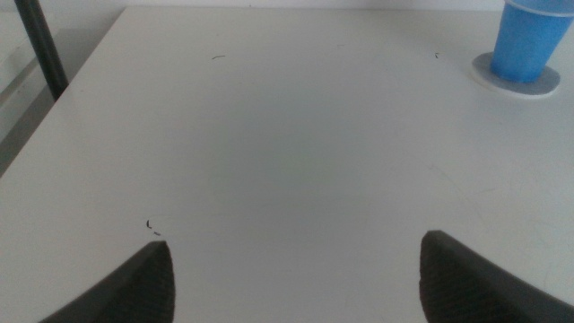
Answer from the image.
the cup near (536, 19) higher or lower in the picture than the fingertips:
higher
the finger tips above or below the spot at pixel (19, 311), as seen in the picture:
above
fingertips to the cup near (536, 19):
371 mm
